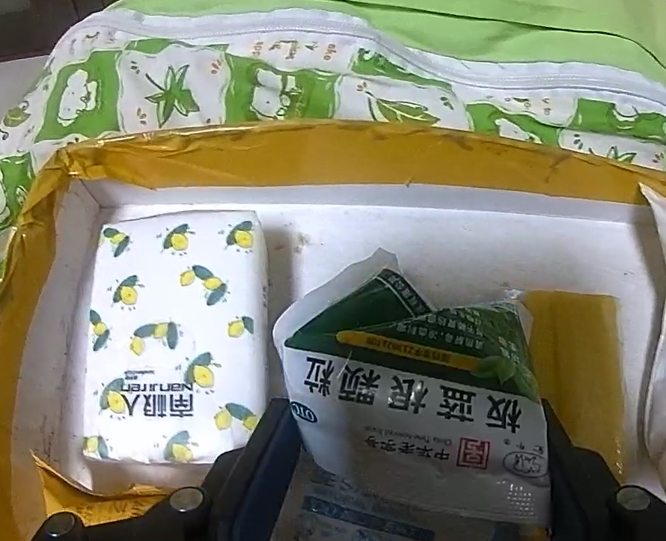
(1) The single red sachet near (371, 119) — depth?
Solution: There isn't a single red sachet in this view.
(2) How far back from the lens is the green-and-white sachet near (411, 383)?
Solution: ~98 mm
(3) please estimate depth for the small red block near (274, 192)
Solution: I can't answer that: there isn't a small red block in the photo.
(4) Which of the two, the point at (477, 388) or the point at (411, 248), is further from the camera?
Solution: The point at (411, 248)
